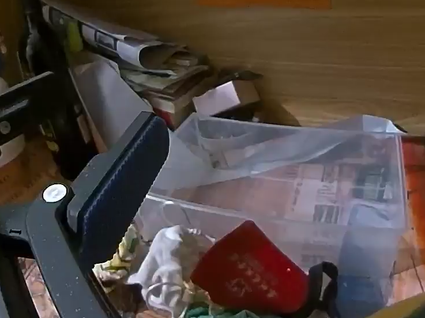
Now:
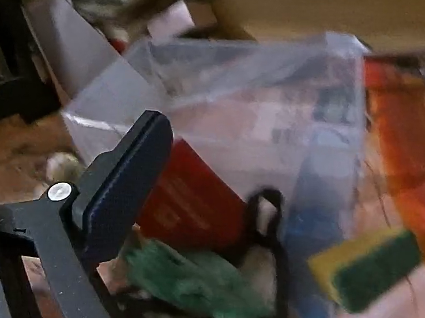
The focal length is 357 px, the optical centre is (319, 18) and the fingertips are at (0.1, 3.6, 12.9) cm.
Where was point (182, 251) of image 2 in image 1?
[260, 317]
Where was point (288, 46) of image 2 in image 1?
[327, 127]
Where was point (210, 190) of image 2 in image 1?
[276, 265]
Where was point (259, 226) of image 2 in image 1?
[320, 295]
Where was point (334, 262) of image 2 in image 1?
out of view
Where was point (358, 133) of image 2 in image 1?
[395, 210]
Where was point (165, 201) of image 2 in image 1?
[236, 273]
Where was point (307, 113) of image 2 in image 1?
[346, 190]
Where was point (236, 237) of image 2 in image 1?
[301, 304]
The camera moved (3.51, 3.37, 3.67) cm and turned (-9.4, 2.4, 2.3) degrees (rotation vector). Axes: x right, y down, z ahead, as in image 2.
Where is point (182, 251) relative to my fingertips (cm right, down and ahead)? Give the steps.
In image 1: (260, 317)
Lens distortion: too large to triangulate
Estimated depth ≈ 17.2 cm
Right of the camera ≈ -8.4 cm
Down from the camera ≈ 14.3 cm
From the fingertips = (right, down, depth) - fingertips = (-8.4, 14.3, 17.2) - (0.1, 3.6, 12.9) = (-8.5, 10.7, 4.3) cm
Is that point where the fingertips would close? no
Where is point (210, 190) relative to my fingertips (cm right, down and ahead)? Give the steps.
In image 1: (276, 265)
Lens distortion: too large to triangulate
Estimated depth ≈ 19.6 cm
Right of the camera ≈ -6.8 cm
Down from the camera ≈ 10.8 cm
From the fingertips = (right, down, depth) - fingertips = (-6.8, 10.8, 19.6) - (0.1, 3.6, 12.9) = (-6.9, 7.2, 6.7) cm
Is that point where the fingertips would close? no
